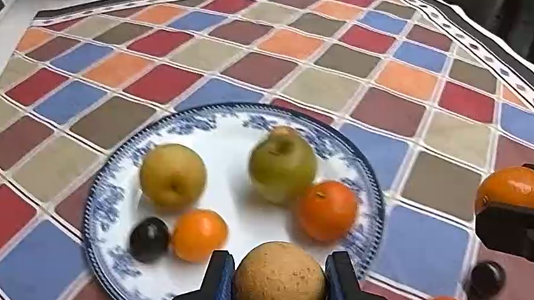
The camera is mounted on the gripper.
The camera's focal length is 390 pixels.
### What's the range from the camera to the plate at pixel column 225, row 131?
roughly 33.7 cm

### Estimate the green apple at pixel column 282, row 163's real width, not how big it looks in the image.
roughly 4.8 cm

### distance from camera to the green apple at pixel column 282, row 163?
roughly 26.1 cm

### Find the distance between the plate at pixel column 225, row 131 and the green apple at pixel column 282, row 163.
roughly 9.4 cm

